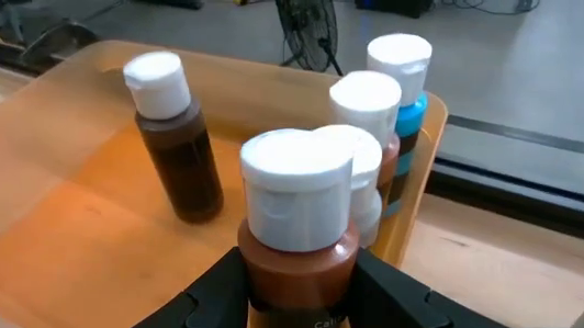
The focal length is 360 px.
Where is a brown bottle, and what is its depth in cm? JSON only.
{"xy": [169, 120], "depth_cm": 17.3}
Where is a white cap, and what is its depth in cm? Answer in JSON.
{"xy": [155, 78], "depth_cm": 16.0}
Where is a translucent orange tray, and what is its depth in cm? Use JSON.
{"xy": [45, 228], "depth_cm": 24.1}
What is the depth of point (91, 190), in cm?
26.0
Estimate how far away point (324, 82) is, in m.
0.215
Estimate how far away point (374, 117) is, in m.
0.128
